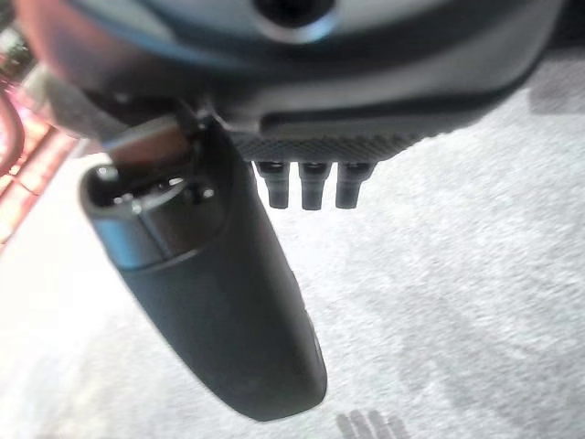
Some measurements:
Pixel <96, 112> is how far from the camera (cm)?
about 4.9 centimeters
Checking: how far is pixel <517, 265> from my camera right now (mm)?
about 394 millimeters
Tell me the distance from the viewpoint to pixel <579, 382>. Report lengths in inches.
about 12.3 inches
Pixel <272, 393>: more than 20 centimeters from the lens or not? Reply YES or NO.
NO
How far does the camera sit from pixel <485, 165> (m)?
about 0.485 meters
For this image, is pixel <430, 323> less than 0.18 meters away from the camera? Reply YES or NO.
NO
